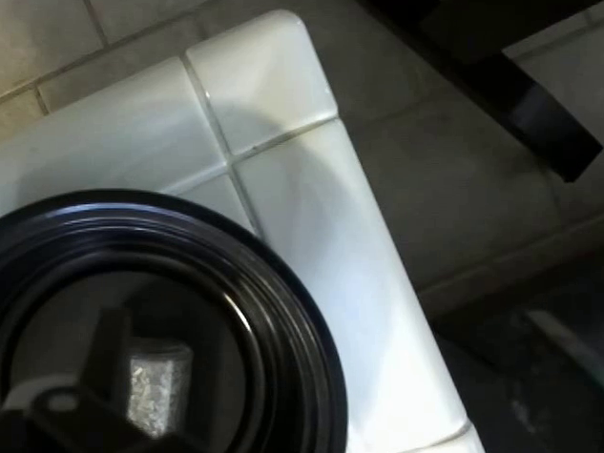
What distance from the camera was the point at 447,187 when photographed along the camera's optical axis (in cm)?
126.8

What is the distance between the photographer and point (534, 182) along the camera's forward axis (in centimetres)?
128.5

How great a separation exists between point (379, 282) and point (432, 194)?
3.167ft

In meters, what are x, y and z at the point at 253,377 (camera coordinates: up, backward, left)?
(-0.069, -0.316, 0.022)

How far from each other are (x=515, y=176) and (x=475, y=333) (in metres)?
0.395

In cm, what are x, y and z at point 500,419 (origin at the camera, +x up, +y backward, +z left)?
(-20.5, -77.8, -20.6)

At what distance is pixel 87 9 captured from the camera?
116.9cm

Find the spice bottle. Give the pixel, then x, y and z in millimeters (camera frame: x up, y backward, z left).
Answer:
(158,390), at (-67, -278, 58)

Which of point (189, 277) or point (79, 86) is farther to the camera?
point (79, 86)

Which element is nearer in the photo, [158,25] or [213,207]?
[213,207]

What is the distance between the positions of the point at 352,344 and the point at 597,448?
188mm

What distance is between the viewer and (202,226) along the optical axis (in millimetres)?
261

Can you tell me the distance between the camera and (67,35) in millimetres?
1167

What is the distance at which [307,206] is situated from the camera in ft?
1.036

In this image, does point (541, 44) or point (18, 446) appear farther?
point (541, 44)

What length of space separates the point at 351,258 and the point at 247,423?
0.291 ft

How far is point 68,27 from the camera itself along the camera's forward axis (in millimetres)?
1167

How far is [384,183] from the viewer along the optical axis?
1254 millimetres
